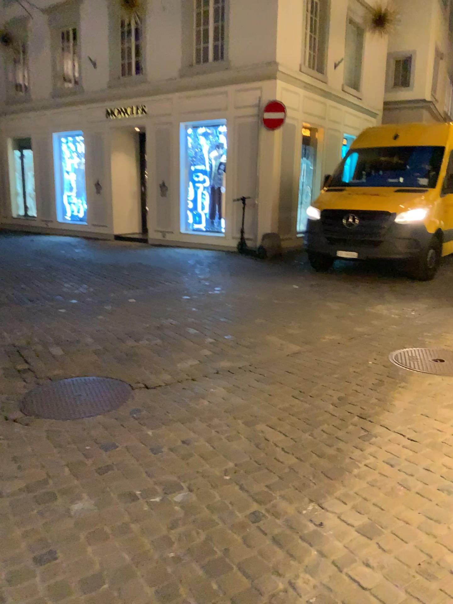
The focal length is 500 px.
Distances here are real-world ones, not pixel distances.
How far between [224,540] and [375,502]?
0.69 m

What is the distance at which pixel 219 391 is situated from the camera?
343cm

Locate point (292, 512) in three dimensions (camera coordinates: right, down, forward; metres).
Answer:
(0.28, 0.91, 2.10)

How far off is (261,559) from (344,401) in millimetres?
1576

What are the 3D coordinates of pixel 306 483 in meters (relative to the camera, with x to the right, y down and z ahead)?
(0.38, 0.87, 2.31)

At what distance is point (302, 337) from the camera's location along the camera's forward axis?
4.69 metres

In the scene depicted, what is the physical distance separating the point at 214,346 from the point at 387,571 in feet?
9.06

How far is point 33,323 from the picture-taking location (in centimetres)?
494

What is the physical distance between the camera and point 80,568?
1776mm

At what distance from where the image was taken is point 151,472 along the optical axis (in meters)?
2.43

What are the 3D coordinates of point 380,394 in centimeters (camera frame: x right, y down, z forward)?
(103, 66, 335)

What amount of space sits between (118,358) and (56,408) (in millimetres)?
929

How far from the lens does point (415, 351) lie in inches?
168

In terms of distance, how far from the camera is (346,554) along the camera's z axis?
6.07ft

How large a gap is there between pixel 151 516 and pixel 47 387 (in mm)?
1761

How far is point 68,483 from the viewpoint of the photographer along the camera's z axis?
2.33 meters

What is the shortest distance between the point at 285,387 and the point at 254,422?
61 cm

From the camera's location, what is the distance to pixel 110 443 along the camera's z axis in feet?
8.93
